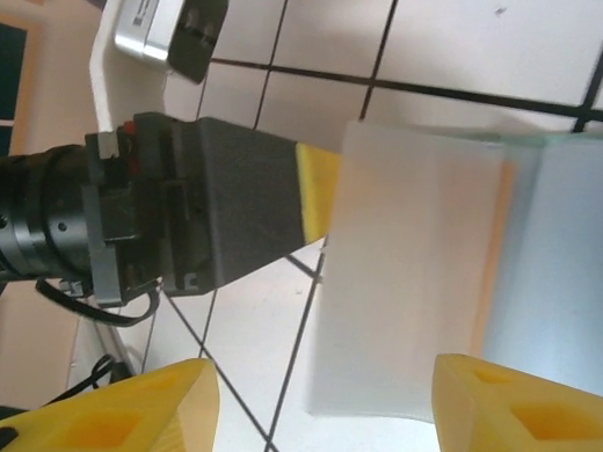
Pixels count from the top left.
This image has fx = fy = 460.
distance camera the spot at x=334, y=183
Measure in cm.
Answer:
16cm
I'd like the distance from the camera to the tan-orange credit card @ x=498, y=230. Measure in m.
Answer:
0.15m
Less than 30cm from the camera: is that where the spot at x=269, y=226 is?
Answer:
yep
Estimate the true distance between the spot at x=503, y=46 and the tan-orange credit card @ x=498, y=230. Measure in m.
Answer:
0.07m
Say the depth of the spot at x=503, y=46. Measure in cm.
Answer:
16cm
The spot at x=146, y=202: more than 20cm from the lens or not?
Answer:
nope
